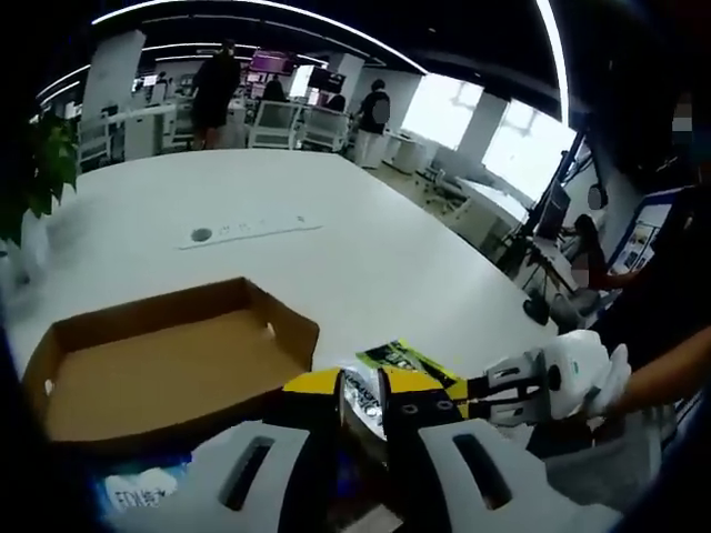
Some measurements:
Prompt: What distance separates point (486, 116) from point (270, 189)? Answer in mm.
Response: approximately 4962 mm

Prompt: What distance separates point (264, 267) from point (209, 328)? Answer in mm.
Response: approximately 151 mm

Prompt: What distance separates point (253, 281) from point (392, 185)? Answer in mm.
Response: approximately 3551 mm

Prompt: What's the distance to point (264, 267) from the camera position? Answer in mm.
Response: approximately 345 mm

